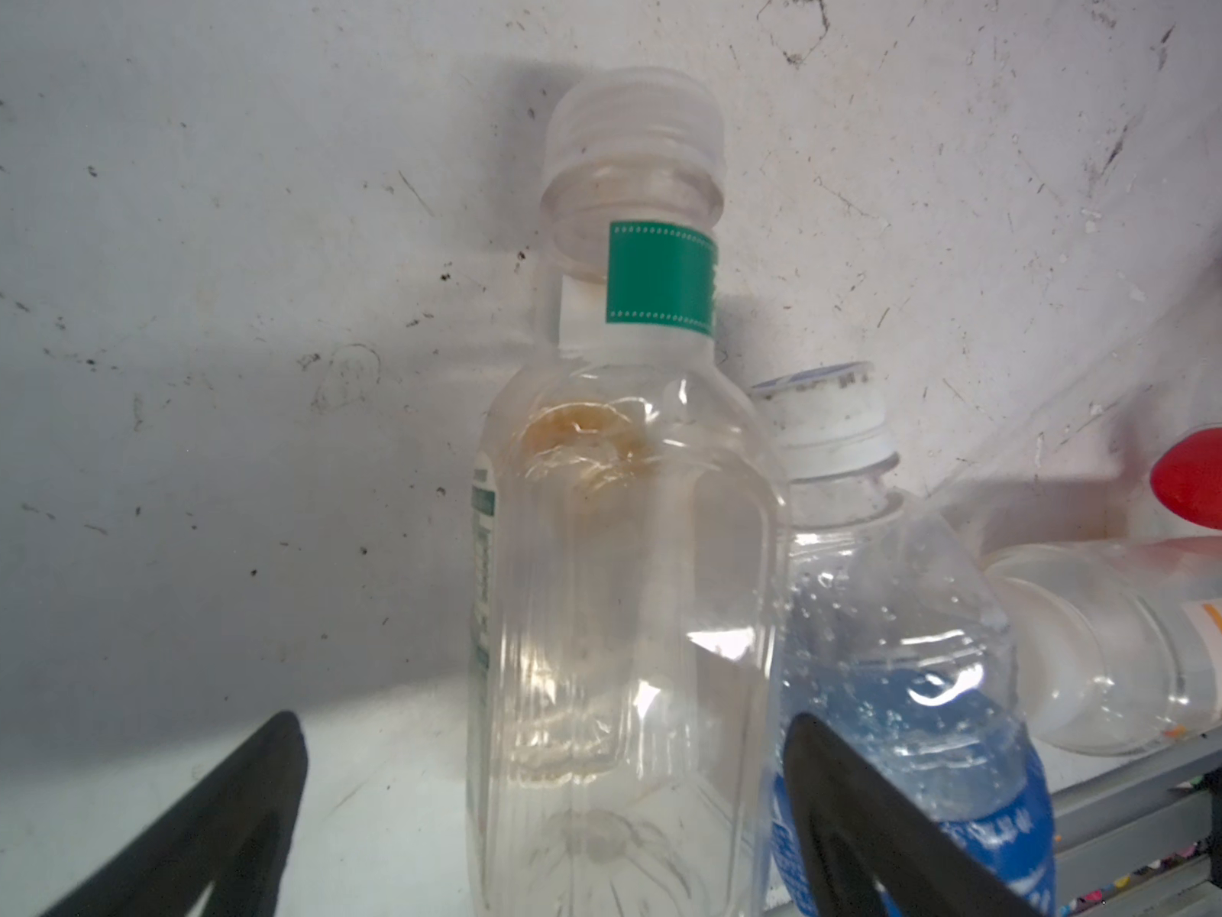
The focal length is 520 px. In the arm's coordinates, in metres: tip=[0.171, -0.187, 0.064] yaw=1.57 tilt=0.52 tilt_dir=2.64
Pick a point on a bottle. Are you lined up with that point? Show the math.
Bottle: at (626, 488)
Where the gripper would land: (545, 750)
Gap right in the image ≈ 0.015 m
Gap up in the image ≈ 0.045 m
Image right, in the arm's axes = (cos(yaw), sin(yaw)) = (cos(1.57), sin(1.57)) = (0.001, 1.000)
Image up, in the arm's axes = (-sin(yaw), cos(yaw)) = (-1.000, 0.001)
Move = gap right * image right + gap up * image up = 0.015 * (0.001, 1.000) + 0.045 * (-1.000, 0.001) = (-0.045, 0.015) m
New position = tip + move = (0.171, -0.187) + (-0.045, 0.015) = (0.126, -0.172) m
Length of the move = sqrt((-0.045)^2 + 0.015^2) = 0.047 m
Lined up (within 0.02 m)? 0.047 >= 0.02, so no
